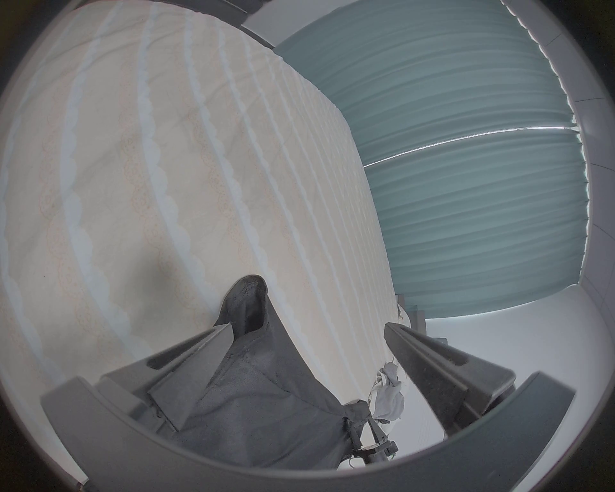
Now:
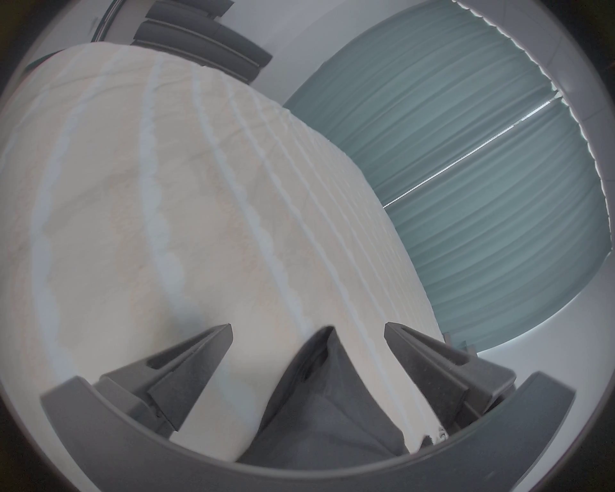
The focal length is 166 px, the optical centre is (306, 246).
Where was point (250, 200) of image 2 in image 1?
[226, 155]
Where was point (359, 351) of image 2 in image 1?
[301, 281]
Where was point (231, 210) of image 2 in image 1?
[211, 163]
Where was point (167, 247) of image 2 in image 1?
[166, 192]
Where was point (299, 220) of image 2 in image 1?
[266, 172]
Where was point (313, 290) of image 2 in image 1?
[270, 229]
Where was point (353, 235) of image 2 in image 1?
[317, 189]
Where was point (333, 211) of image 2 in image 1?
[302, 166]
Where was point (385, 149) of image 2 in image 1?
[379, 109]
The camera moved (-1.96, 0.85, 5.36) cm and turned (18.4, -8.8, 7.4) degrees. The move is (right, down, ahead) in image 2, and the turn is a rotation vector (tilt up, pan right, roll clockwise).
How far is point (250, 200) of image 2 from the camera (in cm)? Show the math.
In image 1: (226, 155)
Lens distortion: too large to triangulate
Depth by eye ~ 15.2 cm
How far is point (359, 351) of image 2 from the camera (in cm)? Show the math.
In image 1: (301, 281)
Lens distortion: too large to triangulate
Depth by eye ~ 16.7 cm
